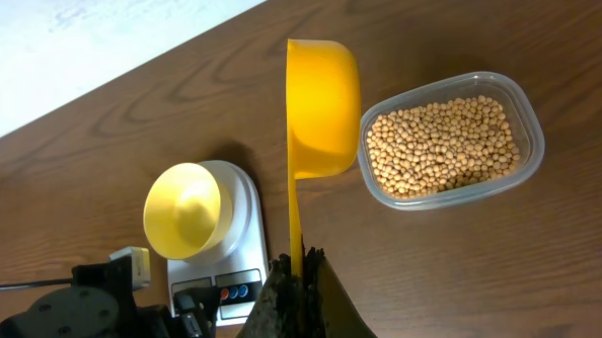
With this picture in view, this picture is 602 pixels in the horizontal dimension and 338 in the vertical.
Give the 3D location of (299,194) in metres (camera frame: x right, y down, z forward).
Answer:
(-0.002, 0.034, 0.438)

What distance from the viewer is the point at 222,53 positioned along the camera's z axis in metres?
0.557

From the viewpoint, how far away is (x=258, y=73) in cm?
51.5

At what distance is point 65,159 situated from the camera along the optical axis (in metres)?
0.646

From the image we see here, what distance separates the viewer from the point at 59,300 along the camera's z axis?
0.238 meters

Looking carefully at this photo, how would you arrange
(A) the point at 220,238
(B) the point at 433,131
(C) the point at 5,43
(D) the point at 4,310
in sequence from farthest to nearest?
(D) the point at 4,310
(C) the point at 5,43
(A) the point at 220,238
(B) the point at 433,131

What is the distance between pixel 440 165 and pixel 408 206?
5.6 cm

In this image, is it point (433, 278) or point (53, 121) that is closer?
point (433, 278)

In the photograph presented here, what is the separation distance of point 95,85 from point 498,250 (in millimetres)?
746

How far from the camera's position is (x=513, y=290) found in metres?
0.328

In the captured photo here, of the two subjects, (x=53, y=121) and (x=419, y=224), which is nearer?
(x=419, y=224)

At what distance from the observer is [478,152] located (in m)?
0.334

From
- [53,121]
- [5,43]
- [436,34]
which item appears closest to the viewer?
[436,34]

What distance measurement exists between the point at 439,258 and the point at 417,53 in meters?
0.257

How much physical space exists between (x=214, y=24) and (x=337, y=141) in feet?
1.816

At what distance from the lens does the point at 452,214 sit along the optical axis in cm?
36.5

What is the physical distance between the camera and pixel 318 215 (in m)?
0.421

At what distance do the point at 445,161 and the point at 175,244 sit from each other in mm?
335

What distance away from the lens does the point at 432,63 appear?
0.418 meters

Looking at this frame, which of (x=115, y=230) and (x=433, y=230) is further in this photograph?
(x=115, y=230)

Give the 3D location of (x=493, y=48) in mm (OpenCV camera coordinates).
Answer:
(229, -145, 395)

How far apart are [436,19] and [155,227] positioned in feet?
1.491

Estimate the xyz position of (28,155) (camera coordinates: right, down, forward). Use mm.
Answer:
(-596, -30, 697)
